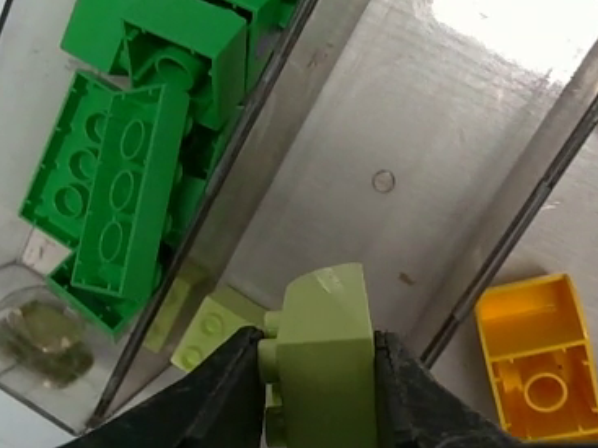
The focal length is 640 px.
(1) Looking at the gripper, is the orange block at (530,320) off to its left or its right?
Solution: right
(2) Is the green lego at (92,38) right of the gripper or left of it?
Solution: left
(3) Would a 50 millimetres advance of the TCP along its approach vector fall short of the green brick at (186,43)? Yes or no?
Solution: yes
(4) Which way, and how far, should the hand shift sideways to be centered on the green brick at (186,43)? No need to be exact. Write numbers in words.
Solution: left: forty millimetres
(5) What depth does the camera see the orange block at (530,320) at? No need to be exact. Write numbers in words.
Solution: two hundred eight millimetres
